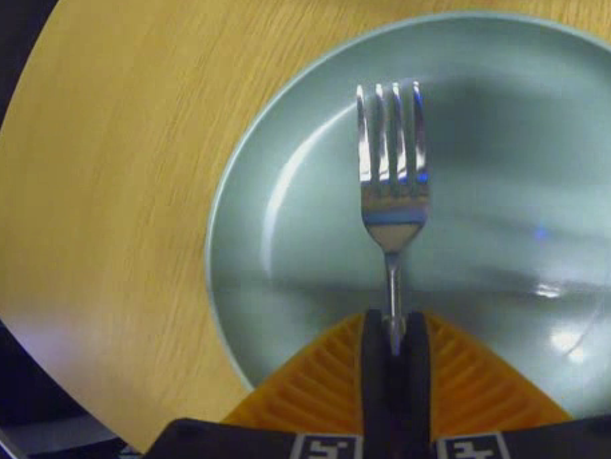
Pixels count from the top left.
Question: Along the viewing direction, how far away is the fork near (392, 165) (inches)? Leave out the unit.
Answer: 6.4

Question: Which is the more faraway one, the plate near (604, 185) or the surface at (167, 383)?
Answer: surface at (167, 383)

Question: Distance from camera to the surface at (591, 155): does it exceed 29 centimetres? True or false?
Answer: false

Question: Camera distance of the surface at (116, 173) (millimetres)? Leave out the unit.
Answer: 263

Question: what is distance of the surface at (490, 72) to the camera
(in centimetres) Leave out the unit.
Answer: 14.8

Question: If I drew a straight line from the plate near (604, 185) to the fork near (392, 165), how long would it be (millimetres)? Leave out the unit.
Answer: 83

